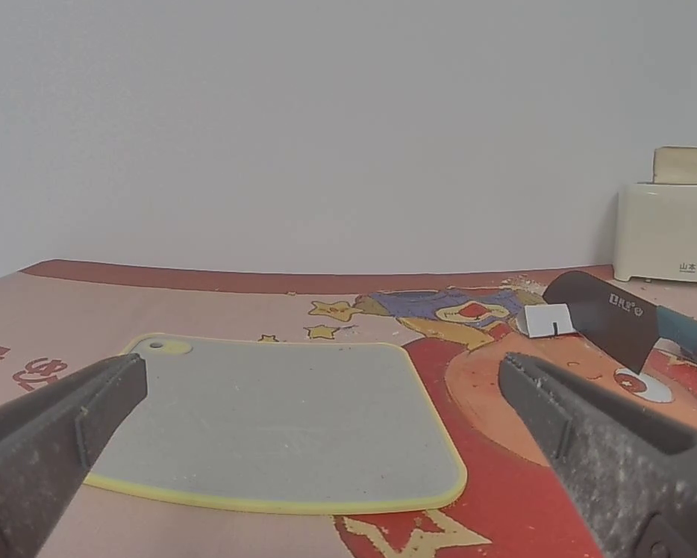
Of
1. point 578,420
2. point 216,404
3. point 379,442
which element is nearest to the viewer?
point 578,420

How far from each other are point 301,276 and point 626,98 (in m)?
0.696

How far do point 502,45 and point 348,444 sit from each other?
0.643 metres

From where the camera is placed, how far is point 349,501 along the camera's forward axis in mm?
204

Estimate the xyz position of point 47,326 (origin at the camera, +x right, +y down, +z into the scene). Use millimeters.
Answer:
(-316, 69, 355)

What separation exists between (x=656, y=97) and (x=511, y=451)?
78.5cm

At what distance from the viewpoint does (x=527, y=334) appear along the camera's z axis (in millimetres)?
417

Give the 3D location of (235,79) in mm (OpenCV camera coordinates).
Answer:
(-177, -308, 539)

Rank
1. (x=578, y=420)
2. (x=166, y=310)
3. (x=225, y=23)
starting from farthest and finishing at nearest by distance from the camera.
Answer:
(x=225, y=23) > (x=166, y=310) > (x=578, y=420)

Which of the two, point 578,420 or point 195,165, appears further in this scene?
point 195,165

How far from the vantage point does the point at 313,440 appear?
252mm

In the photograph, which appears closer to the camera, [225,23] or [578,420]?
[578,420]

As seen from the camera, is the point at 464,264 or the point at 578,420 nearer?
the point at 578,420

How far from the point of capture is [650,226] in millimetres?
546

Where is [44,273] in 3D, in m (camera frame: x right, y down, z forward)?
(-0.468, 0.016, 0.510)

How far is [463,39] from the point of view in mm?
557

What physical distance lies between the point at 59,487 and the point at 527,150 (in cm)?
71.4

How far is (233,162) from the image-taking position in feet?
1.892

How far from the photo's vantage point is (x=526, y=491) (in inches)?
8.28

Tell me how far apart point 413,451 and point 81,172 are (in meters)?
0.639

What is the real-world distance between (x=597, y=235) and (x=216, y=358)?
2.252 ft

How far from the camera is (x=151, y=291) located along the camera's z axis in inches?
19.61

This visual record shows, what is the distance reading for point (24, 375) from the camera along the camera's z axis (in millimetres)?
266
